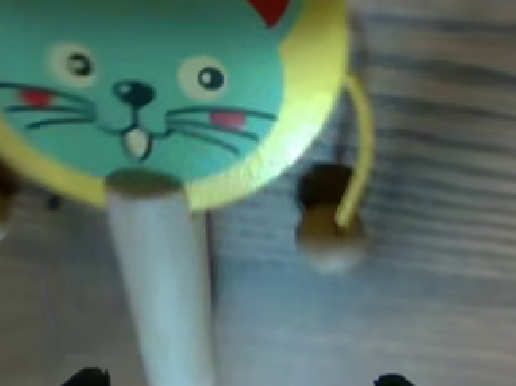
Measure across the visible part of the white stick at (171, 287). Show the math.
Real span ≈ 1.5 cm
Edges: (128, 298), (209, 278)
Span in the image = √((209 − 128)² + (298 − 278)²) = 83 px
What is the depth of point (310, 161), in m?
0.08
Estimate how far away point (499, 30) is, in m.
0.07
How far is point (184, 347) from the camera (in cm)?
10.0
